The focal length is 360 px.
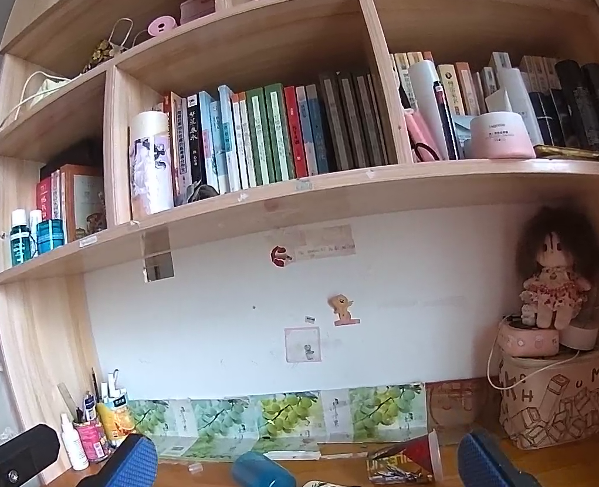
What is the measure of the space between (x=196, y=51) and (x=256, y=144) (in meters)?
0.193

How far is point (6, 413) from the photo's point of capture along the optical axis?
0.543m

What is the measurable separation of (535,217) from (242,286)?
60.7cm

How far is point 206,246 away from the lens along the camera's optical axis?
754 millimetres

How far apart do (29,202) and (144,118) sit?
0.435m

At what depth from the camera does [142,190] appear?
48.1 cm

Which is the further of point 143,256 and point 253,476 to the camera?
point 143,256

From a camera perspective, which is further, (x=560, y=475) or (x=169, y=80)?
(x=169, y=80)

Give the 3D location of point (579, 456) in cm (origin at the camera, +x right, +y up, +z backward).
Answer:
(47.3, -31.7, -38.9)

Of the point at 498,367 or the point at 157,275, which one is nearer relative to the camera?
the point at 498,367

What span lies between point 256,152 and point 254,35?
0.649 ft

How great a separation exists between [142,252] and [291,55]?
18.34 inches

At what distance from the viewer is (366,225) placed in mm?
686

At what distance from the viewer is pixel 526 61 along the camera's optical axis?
47.8 centimetres

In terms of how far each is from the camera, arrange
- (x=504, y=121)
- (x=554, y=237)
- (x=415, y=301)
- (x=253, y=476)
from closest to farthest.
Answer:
(x=504, y=121) < (x=253, y=476) < (x=554, y=237) < (x=415, y=301)

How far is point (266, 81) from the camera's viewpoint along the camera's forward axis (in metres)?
0.653

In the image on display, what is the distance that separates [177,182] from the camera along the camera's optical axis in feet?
1.894

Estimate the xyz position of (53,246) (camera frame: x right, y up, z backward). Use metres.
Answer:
(-0.498, 0.024, -0.620)

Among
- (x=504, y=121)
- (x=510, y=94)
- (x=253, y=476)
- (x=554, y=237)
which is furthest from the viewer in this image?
(x=554, y=237)

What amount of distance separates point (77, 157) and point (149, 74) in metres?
0.294

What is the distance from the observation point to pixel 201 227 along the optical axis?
0.543 metres

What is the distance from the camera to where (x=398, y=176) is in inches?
15.18

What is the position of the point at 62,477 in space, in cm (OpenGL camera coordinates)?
(-53.9, -47.0, -54.6)
